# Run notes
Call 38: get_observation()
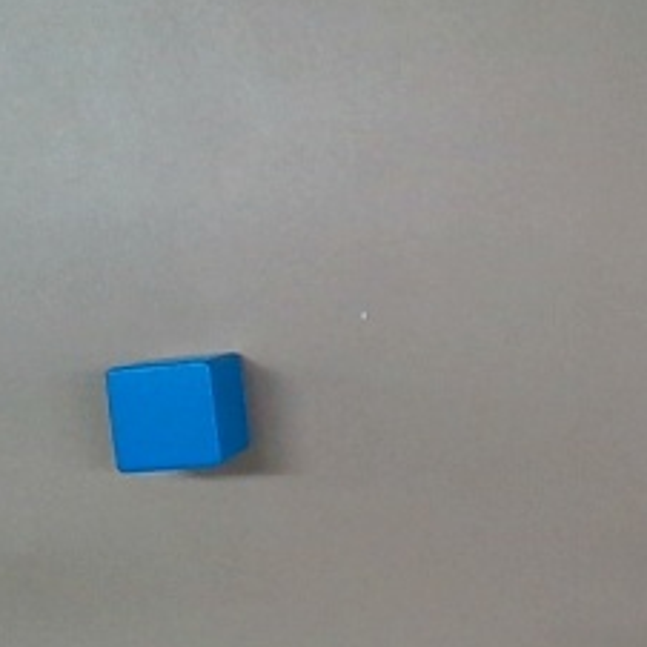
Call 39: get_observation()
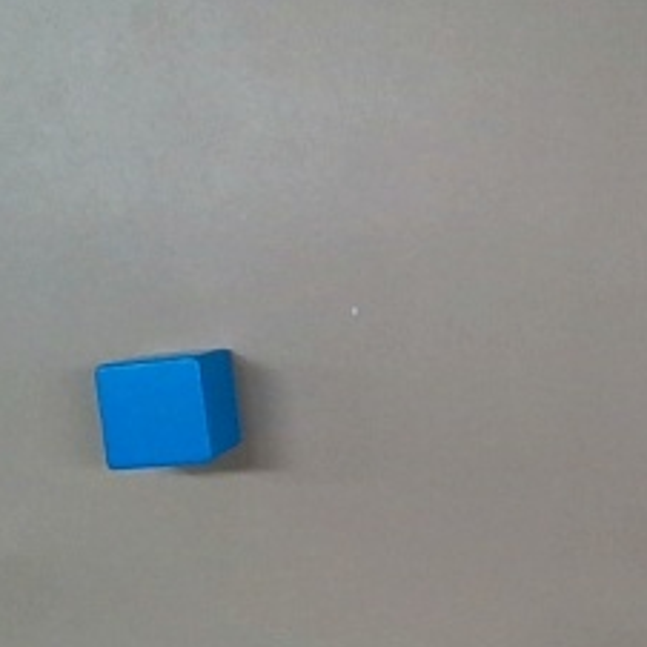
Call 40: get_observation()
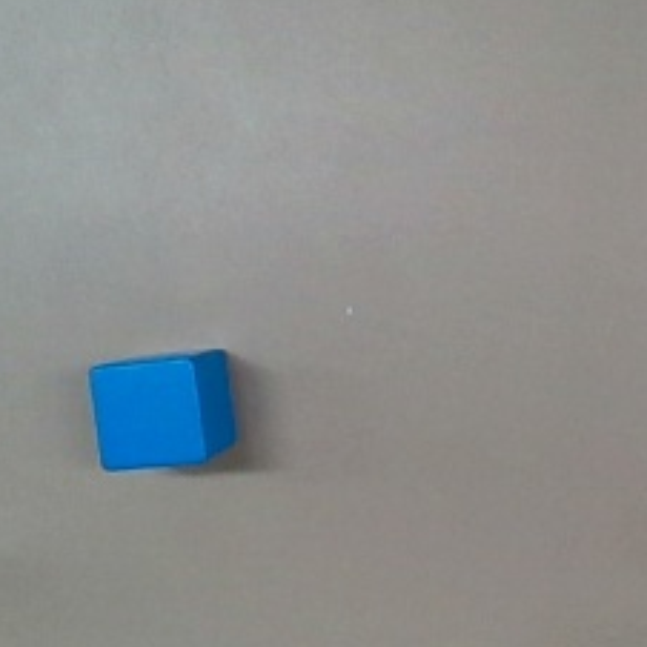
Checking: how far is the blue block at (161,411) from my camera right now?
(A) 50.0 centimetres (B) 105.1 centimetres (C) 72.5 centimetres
(A) 50.0 centimetres
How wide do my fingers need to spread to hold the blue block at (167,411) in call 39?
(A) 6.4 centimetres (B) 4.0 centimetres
(A) 6.4 centimetres
